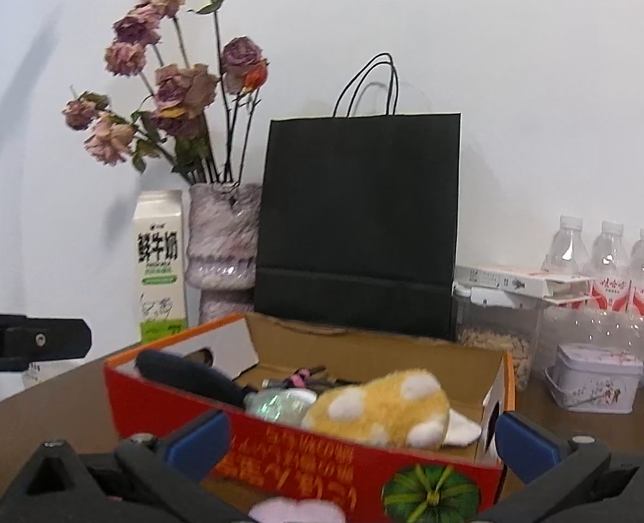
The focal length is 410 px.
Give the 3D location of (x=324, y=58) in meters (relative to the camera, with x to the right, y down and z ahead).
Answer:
(-0.003, -0.324, 0.592)

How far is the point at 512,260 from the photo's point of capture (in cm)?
51.9

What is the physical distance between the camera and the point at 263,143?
0.639 metres

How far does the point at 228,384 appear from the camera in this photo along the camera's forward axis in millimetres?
284

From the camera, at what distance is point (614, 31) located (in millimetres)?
421

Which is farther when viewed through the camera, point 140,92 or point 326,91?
point 140,92

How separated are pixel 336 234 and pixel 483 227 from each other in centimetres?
20.8

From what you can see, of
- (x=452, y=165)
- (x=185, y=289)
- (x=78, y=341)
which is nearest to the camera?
(x=78, y=341)

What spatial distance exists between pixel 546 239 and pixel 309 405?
412 millimetres

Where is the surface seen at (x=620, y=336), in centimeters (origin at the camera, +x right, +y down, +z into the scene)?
(38.8, 8.6, 42.1)

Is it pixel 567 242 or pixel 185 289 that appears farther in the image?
pixel 185 289

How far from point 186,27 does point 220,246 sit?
19.41 inches

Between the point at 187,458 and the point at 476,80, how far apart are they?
0.581 m

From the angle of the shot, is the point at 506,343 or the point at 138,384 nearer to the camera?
the point at 138,384

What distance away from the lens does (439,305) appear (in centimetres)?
44.5

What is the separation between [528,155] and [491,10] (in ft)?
0.781

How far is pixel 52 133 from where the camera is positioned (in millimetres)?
859

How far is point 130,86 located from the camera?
745mm

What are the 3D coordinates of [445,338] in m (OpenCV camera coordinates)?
(0.141, 0.087, 0.445)

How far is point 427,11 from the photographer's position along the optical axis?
52.7 centimetres

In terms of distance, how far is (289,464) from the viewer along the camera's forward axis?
9.23 inches

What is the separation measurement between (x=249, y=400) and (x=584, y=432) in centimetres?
33.2

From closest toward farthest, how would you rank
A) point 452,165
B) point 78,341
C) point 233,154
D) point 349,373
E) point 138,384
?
point 78,341 → point 138,384 → point 452,165 → point 349,373 → point 233,154
